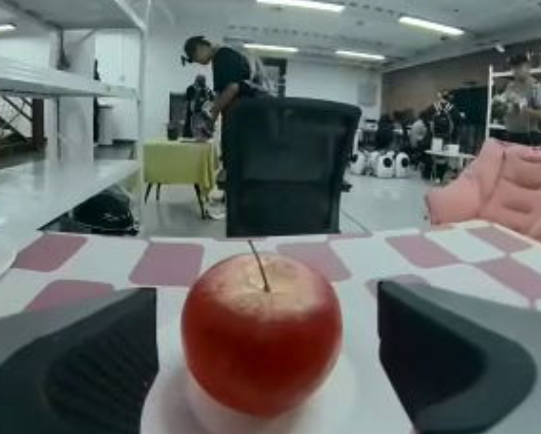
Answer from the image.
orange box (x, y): Not in the image.
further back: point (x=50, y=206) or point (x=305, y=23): point (x=305, y=23)
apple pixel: (x=261, y=332)
